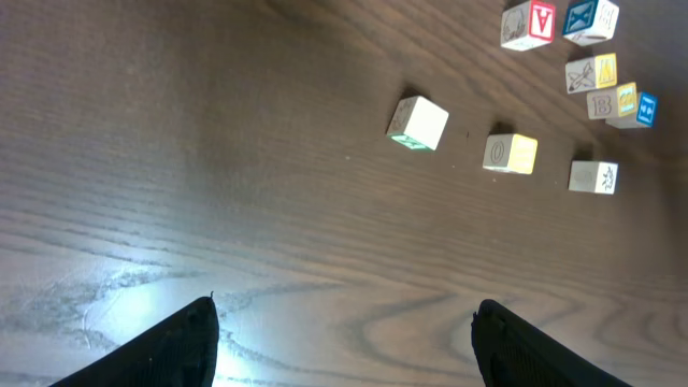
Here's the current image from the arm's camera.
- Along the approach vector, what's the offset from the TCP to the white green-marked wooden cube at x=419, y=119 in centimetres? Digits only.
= 18
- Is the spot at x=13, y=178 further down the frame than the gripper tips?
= no
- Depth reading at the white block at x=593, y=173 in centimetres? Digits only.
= 34
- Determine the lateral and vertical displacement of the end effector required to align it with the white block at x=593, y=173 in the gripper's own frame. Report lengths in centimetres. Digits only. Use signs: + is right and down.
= [+24, +6]
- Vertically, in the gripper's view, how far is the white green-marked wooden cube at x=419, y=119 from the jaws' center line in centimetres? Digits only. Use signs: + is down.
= -1
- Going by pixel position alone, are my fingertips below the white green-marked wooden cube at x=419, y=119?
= yes
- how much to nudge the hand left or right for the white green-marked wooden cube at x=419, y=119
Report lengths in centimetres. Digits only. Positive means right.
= +5
